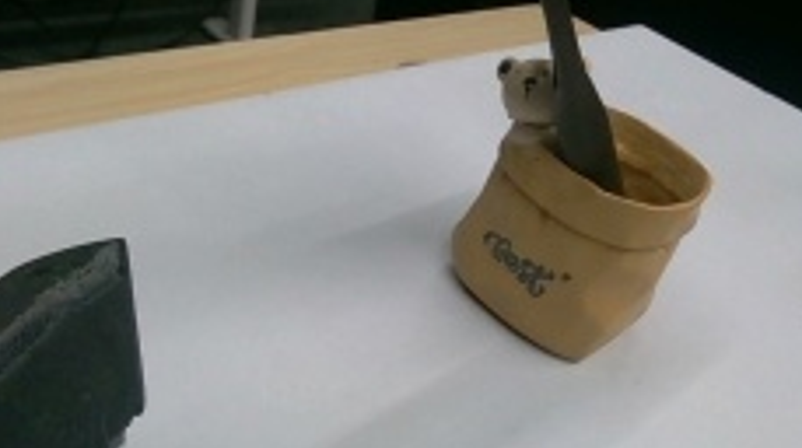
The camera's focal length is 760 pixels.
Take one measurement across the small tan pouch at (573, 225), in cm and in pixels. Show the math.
Real span ≈ 9.7 cm
Opposite edges: (515, 328), (633, 121)
Apparent span = √((633 - 515)² + (328 - 121)²) = 238 px
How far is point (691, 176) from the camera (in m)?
0.290
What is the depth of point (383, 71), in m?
0.468
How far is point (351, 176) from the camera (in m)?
0.367
